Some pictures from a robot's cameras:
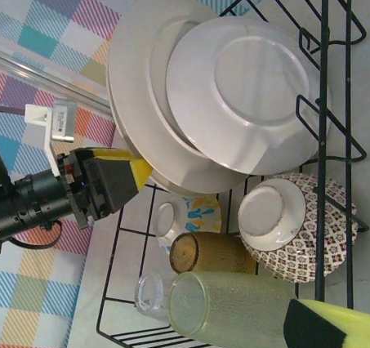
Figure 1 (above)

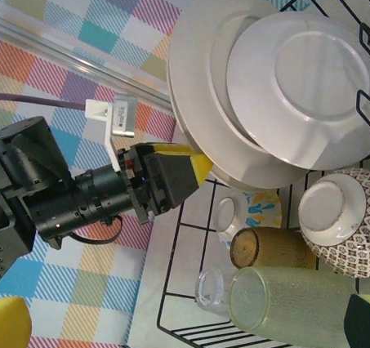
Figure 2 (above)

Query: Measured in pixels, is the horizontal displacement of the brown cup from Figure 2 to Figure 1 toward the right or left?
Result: left
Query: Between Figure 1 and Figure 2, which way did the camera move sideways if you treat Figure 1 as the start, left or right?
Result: left
